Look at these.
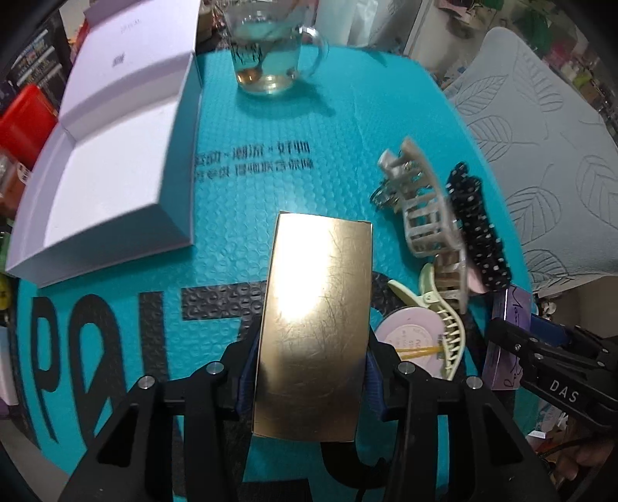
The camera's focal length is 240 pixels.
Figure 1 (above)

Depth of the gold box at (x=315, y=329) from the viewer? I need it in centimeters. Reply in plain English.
9.2 centimeters or so.
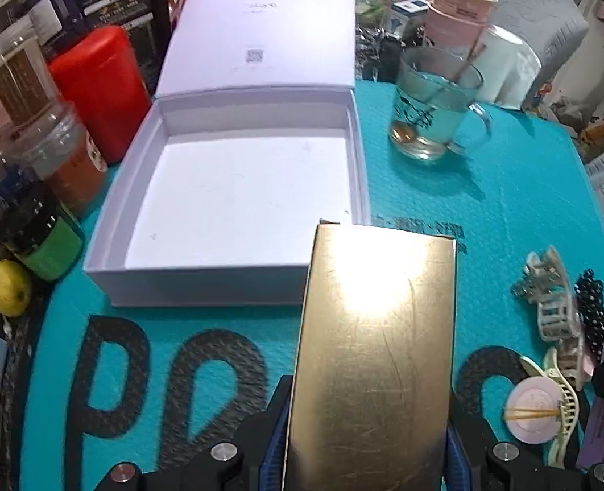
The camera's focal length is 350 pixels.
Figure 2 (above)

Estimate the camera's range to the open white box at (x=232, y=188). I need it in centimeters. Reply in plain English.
About 34.1 centimeters.
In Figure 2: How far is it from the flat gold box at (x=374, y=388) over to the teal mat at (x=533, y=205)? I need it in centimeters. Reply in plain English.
They're about 36.0 centimeters apart.
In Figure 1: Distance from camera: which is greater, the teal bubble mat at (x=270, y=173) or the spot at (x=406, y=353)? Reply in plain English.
It's the teal bubble mat at (x=270, y=173).
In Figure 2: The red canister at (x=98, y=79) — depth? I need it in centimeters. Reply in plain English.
The camera is 29.2 centimeters from the red canister at (x=98, y=79).
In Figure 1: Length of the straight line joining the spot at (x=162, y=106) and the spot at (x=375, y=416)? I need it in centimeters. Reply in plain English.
My estimate is 37.9 centimeters.
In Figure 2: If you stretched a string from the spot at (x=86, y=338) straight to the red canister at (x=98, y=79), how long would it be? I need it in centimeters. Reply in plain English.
Around 25.4 centimeters, point to point.
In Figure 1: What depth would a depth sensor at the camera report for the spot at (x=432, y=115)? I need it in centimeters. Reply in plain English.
23.0 centimeters.
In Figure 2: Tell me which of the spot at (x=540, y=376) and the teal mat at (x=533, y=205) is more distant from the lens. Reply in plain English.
The teal mat at (x=533, y=205), it's more distant.
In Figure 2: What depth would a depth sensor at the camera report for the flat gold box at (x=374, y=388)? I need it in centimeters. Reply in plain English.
8.6 centimeters or so.
